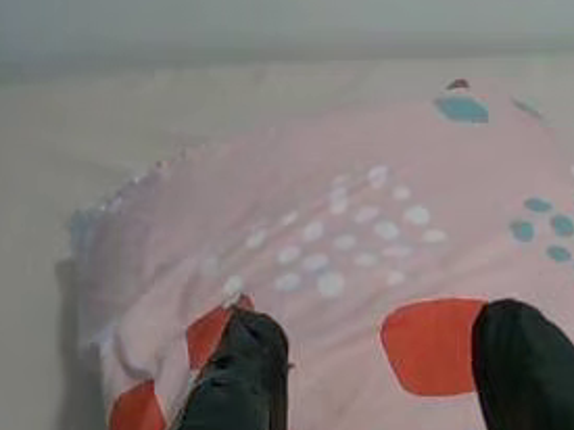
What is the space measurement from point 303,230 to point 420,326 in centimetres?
10.0

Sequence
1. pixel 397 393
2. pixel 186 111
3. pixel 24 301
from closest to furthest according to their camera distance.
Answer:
pixel 397 393 < pixel 24 301 < pixel 186 111

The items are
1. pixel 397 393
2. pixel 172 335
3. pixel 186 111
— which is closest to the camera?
pixel 397 393

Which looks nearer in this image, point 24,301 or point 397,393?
point 397,393

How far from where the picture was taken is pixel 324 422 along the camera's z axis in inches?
13.67

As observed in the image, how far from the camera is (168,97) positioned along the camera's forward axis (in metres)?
0.88

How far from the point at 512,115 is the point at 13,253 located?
0.43 m

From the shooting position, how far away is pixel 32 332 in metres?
0.65

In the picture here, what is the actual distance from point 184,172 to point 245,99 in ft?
1.08

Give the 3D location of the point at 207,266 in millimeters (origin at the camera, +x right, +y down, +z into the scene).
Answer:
(-43, 28, 456)

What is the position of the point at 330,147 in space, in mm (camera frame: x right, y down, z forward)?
(27, -41, 522)

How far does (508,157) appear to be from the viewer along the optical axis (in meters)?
0.51

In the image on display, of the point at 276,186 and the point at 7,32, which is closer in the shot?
the point at 276,186

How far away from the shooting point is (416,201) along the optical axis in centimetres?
46.2

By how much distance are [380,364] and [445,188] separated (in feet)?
0.46

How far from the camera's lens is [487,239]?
0.43 m

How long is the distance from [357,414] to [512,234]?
14.1 cm

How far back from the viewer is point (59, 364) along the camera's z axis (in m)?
0.62

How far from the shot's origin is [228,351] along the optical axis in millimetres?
95

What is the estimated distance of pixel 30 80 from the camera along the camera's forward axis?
0.95m

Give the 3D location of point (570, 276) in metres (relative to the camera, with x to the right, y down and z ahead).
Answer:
(0.136, 0.030, 0.403)

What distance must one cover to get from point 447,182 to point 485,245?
0.204ft
